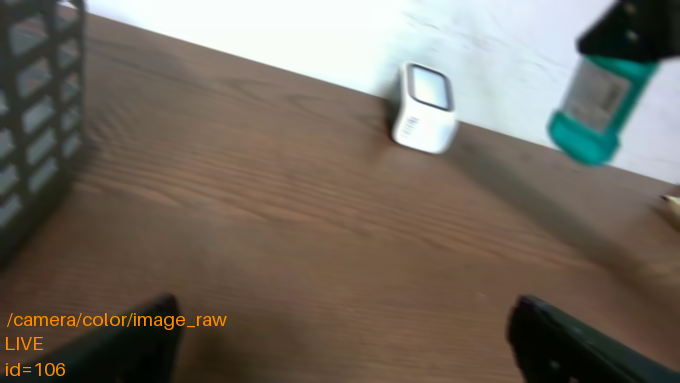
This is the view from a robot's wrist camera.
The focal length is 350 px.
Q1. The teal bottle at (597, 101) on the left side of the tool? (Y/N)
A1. N

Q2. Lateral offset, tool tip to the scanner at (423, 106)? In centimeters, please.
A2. right 11.3 cm

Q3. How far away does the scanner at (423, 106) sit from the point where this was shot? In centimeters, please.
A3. roughly 48.2 cm

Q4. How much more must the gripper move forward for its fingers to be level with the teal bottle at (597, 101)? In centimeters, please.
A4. roughly 26.1 cm

